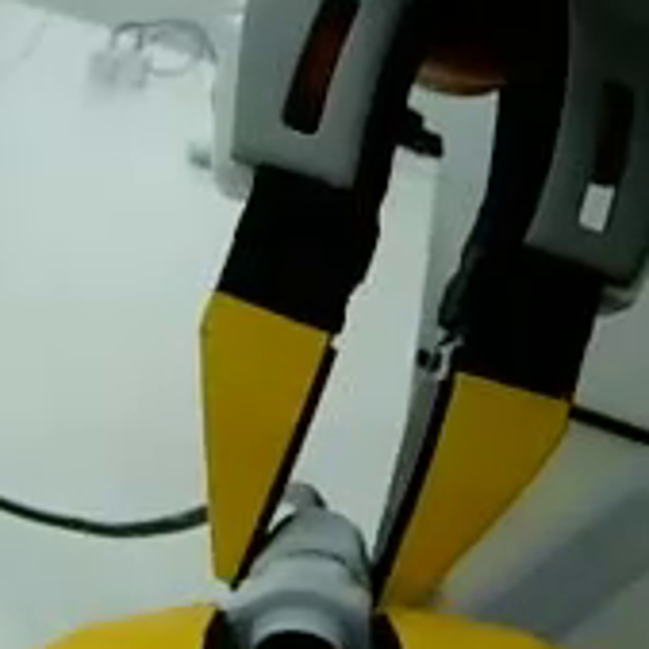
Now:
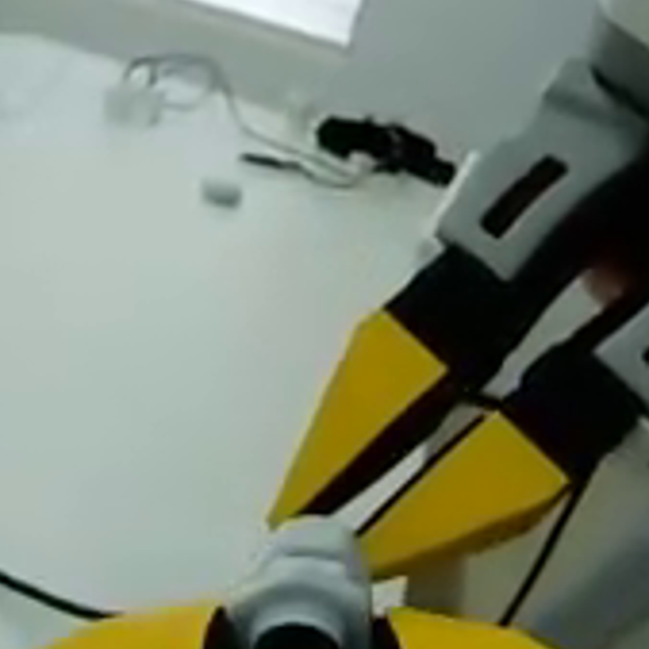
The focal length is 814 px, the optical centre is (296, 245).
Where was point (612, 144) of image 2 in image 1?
moved
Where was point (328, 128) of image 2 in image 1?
hidden
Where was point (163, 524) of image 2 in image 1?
[145, 476]
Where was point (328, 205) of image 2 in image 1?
hidden
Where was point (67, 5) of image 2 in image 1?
out of view
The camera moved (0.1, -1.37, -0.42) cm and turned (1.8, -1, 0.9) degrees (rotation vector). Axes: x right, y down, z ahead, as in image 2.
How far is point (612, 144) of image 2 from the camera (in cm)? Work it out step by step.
Same point in image 1: it moved, so can't triangulate
Depth by eye ~ 18.2 cm
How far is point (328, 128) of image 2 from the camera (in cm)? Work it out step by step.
Same point in image 1: hidden, so can't triangulate
Depth by eye ~ 170.0 cm
